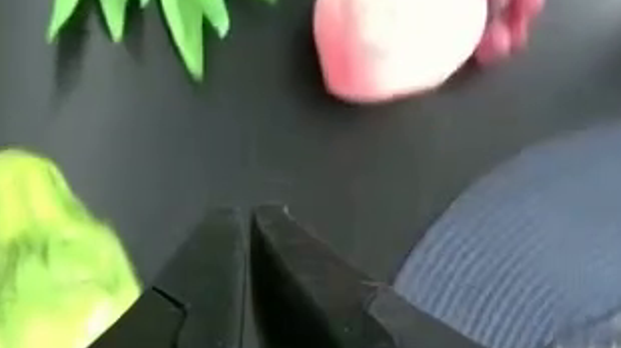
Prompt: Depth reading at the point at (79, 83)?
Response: 11.3 in

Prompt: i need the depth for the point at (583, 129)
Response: 14.4 in

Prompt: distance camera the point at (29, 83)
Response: 11.0 in

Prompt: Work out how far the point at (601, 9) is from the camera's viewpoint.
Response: 15.5 in

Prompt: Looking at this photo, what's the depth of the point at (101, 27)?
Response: 11.7 in

